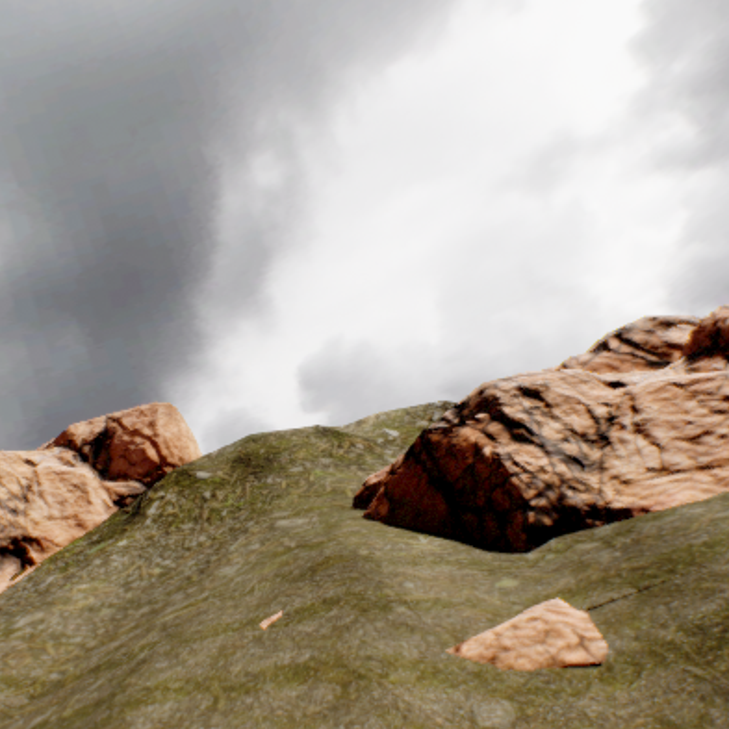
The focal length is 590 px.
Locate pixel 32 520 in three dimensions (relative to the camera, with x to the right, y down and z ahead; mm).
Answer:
(-24997, 11810, 40547)

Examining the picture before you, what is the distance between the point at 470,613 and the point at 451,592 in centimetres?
160

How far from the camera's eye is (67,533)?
4001cm

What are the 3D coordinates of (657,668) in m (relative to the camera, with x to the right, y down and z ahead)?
(4.96, 5.29, 10.41)

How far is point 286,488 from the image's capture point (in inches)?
1380

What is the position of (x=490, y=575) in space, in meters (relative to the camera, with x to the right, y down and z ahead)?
(3.48, 6.08, 16.80)

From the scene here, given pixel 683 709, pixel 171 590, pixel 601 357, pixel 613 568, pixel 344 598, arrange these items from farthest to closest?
1. pixel 601 357
2. pixel 171 590
3. pixel 344 598
4. pixel 613 568
5. pixel 683 709

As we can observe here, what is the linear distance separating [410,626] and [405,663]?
172 centimetres

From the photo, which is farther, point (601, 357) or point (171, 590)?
point (601, 357)

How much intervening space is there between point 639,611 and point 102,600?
23.4 meters

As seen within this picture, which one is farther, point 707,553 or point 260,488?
point 260,488

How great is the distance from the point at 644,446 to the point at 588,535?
4383 mm

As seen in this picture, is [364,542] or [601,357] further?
[601,357]

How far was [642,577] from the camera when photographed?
13.6 m

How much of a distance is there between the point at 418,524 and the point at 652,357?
27.4 meters

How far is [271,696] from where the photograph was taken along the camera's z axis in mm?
11710

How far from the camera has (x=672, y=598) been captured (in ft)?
40.3

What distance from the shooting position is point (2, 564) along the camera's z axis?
37471 millimetres

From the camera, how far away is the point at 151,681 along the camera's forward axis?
1400cm

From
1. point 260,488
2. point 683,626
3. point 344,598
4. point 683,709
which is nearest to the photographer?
point 683,709

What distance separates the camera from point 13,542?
38.7m

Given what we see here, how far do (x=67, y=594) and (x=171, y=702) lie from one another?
1820 centimetres
